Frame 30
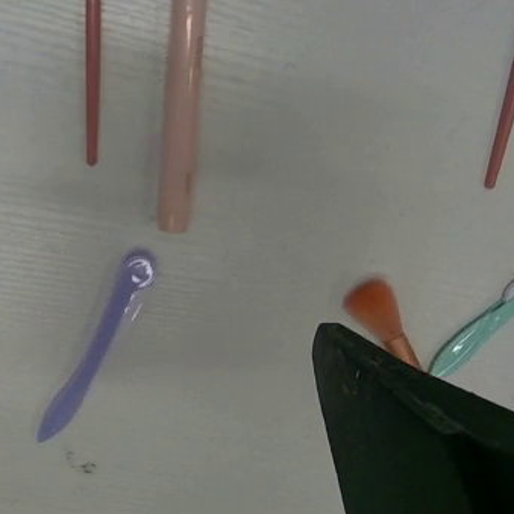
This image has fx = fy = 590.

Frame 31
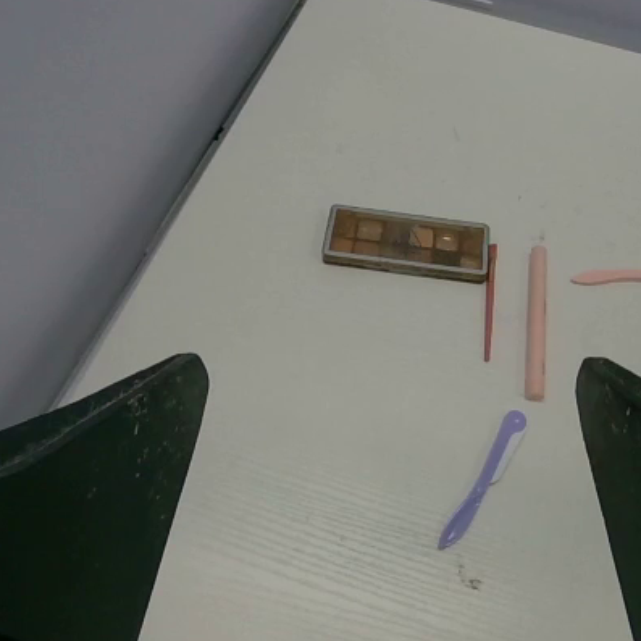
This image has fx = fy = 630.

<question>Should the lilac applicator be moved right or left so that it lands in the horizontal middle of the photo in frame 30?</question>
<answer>Right</answer>
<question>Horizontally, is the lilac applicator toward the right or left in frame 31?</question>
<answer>Right</answer>
